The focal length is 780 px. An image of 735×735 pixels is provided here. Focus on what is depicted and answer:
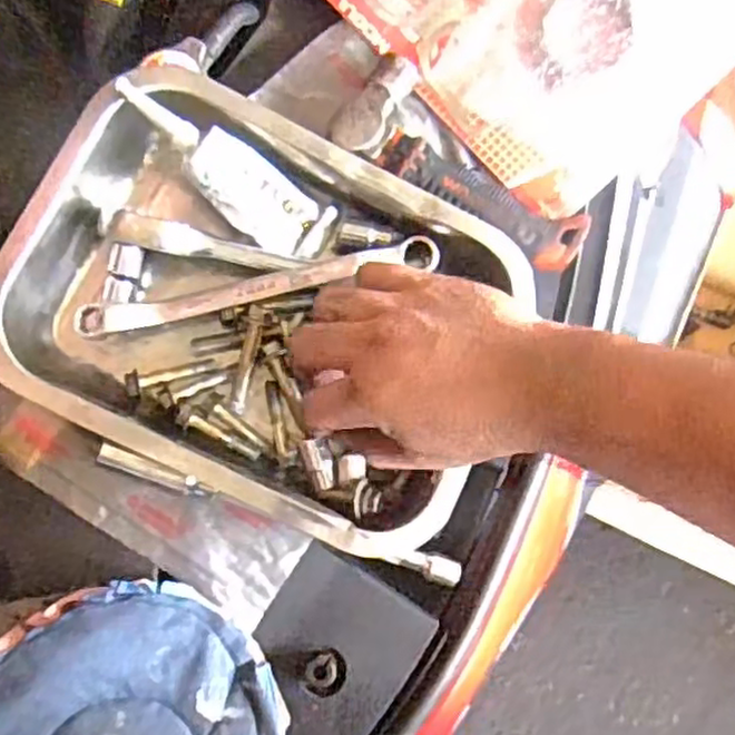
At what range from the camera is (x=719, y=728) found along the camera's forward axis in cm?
120.7

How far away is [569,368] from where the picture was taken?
32.3 cm

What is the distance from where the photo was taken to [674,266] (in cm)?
57.1

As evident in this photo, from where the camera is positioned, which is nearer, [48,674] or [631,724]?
[48,674]

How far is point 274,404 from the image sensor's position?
0.426 m

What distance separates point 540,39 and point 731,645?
3.697 ft

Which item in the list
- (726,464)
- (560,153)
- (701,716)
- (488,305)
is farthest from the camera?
(701,716)

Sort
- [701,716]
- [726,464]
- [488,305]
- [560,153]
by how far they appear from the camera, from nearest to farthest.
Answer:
1. [726,464]
2. [488,305]
3. [560,153]
4. [701,716]

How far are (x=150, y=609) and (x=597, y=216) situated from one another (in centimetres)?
32.7

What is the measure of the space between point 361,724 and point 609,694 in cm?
95.9

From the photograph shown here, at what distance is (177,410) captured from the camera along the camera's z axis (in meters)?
0.412

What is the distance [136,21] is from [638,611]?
112.6 cm

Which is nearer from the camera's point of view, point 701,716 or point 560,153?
point 560,153

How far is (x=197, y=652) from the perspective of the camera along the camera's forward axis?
0.398m

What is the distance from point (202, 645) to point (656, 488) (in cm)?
23.9

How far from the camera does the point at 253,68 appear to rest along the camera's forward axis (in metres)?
0.486

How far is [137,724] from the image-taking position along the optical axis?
0.389 m

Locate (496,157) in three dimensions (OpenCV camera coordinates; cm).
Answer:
(7.5, -12.2, 45.1)

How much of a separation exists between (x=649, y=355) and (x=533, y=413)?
0.170 feet

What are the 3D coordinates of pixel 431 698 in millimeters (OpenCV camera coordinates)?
(34, 177, 415)

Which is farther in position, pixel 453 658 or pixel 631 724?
pixel 631 724

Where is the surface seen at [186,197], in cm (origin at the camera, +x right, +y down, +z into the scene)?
(-10.7, -10.0, 45.7)

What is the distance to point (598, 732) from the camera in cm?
120.9
